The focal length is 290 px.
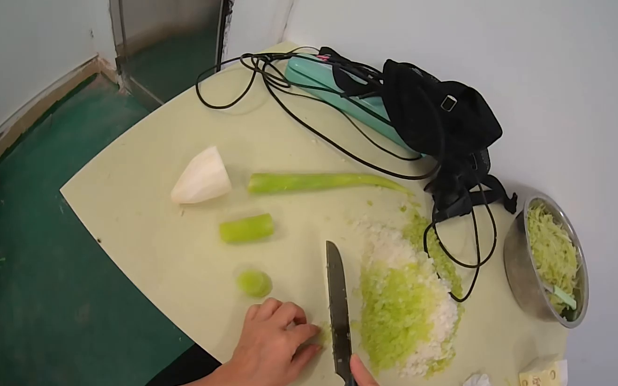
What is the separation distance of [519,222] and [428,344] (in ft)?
1.074

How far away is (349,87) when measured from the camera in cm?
50.7

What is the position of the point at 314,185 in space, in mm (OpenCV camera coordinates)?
(8, -11, 418)

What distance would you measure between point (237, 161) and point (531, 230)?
0.567 m

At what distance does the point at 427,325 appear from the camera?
322 mm

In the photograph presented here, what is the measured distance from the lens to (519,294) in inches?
15.74

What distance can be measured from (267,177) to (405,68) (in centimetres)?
24.2

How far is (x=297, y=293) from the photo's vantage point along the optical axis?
13.48 inches

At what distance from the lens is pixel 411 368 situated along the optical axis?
12.54 inches

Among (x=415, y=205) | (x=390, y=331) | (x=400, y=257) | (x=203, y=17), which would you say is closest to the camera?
(x=390, y=331)

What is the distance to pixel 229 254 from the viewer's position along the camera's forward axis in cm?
34.8

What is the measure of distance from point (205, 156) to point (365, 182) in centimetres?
25.0

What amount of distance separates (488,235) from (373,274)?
286 millimetres

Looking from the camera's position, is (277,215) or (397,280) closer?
(397,280)

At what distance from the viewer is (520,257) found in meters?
0.402

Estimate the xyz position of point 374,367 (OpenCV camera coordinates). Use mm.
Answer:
(85, 220, 311)

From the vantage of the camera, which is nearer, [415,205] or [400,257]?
[400,257]

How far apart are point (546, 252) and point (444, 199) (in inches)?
10.25

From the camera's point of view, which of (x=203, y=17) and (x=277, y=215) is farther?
(x=203, y=17)

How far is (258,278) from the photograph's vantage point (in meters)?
0.327

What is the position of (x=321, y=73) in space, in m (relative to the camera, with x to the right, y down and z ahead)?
(0.023, -0.233, 0.526)

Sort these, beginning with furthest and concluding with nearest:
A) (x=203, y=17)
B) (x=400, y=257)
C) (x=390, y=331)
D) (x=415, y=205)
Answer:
(x=203, y=17) → (x=415, y=205) → (x=400, y=257) → (x=390, y=331)

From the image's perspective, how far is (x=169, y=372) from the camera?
419 millimetres
